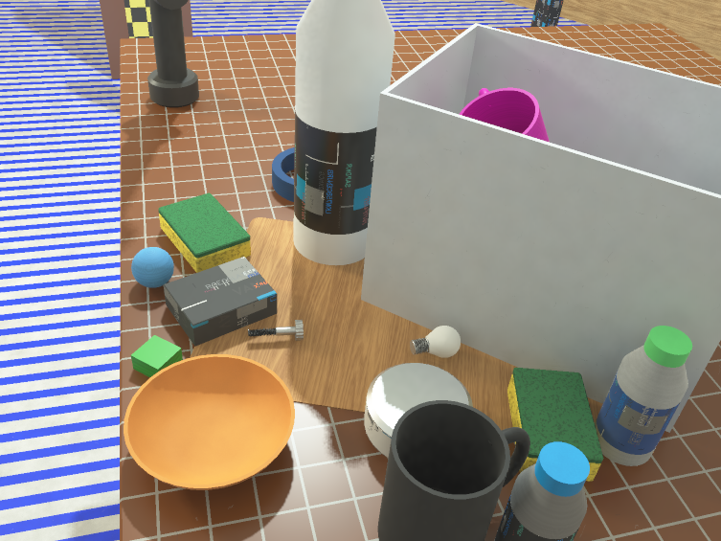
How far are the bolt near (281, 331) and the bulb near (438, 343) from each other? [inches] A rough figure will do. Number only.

6

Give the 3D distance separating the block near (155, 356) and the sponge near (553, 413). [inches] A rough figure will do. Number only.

13

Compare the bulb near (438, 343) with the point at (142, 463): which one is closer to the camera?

point at (142, 463)

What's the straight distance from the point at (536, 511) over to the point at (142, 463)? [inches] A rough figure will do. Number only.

11

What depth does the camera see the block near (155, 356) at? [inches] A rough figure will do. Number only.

24

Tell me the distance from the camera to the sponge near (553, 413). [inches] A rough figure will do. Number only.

22

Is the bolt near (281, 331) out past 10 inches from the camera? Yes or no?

yes

